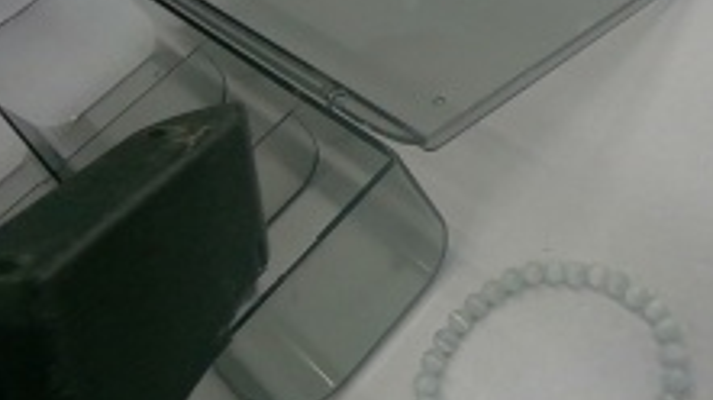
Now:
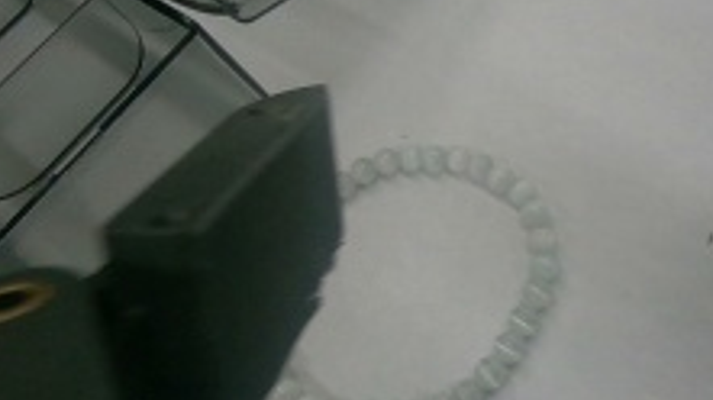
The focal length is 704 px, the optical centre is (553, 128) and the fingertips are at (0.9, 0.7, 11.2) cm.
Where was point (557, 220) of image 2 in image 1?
[688, 336]
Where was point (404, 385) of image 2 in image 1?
out of view
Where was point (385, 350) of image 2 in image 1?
out of view
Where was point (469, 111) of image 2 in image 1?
[605, 230]
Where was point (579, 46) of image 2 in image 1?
[704, 177]
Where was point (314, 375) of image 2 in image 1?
out of view
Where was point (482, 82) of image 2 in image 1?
[617, 205]
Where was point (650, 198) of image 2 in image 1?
out of view
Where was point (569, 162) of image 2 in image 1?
[697, 284]
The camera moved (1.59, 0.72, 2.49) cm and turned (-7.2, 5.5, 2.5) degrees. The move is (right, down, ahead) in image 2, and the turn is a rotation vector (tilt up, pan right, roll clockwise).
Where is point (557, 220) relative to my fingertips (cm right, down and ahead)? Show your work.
Match in image 1: (688, 336)
Lens distortion: small
With the camera's turn undone = (688, 336) rotated by (7.2, -5.5, -2.5) degrees = (623, 236)
Disparity in x = 623 − 557 = 66 px
Pixels from centre = 623 − 553 = 70 px
Depth = (focal length × move right − pixels from centre × move ahead) ÷ disparity = (704 × 1.59 − 70 × 2.49) ÷ 66 = (1119.36 − 174.3) ÷ 66 = 945.06 ÷ 66 = 14.3 cm
Right of the camera = (x − centre x) × depth ÷ focal length = (557 − 553) × 14.3 ÷ 704 = 0.1 cm
Down from the camera = (y − centre y) × depth ÷ focal length = (220 − 128) × 14.3 ÷ 704 = 1.9 cm
Offset = (right, down, depth) − fingertips = (0.1, 1.9, 14.3) − (0.9, 0.7, 11.2) = (-0.8, 1.2, 3.1) cm
Between the fingers? no
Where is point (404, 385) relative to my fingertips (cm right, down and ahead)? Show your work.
Match in image 1: out of view, so can't triangulate
Depth ≈ 13.5 cm
Right of the camera = (x − centre x) × depth ÷ focal length = (404 − 553) × 13.5 ÷ 704 = -2.9 cm
Down from the camera = (y − centre y) × depth ÷ focal length = (385 − 128) × 13.5 ÷ 704 = 4.9 cm
Offset = (right, down, depth) − fingertips = (-2.9, 4.9, 13.5) − (0.9, 0.7, 11.2) = (-3.8, 4.2, 2.3) cm
Between the fingers? no
